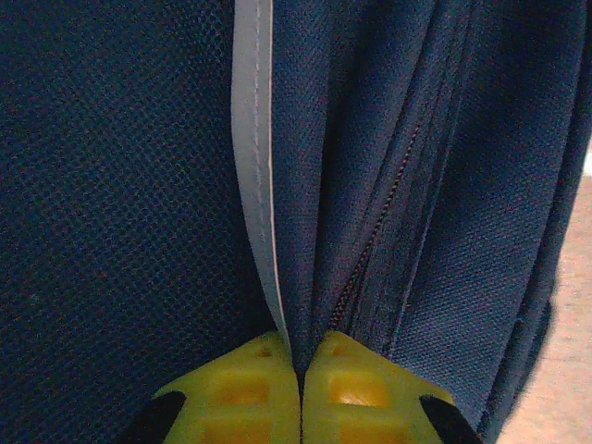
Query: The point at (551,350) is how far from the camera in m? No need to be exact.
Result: The depth is 0.24m.
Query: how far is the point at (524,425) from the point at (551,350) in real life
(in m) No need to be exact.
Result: That's roughly 0.05m.
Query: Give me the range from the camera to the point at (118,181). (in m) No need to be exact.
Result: That's 0.10m.
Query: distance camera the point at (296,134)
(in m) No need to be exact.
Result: Maybe 0.09m.
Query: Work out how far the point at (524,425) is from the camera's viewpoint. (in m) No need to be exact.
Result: 0.23m from the camera.
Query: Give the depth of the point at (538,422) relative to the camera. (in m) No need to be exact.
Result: Maybe 0.24m.
